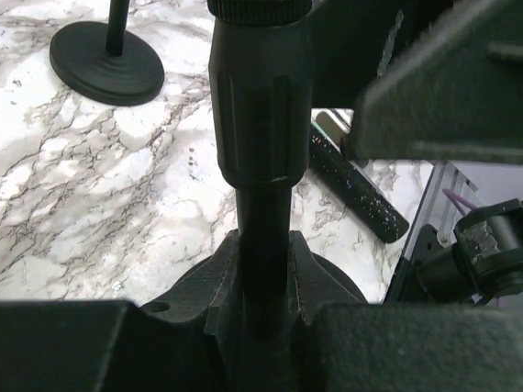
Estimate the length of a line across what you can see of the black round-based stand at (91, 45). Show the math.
Physical size ≈ 9.5 cm
Endpoints: (50, 55), (134, 35)
Size in pixels = sqrt((134 - 50)^2 + (55 - 35)^2) = 86 px
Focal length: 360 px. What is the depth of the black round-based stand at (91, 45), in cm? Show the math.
Depth = focal length * physical size / size in pixels = 360 * 9.5 / 86 = 39.8 cm
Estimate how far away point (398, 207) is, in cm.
53.0
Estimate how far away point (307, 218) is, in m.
0.42
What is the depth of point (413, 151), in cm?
7.4
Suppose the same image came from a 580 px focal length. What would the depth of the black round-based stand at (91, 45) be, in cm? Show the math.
Depth = focal length * physical size / size in pixels = 580 * 9.5 / 86 = 64.1 cm
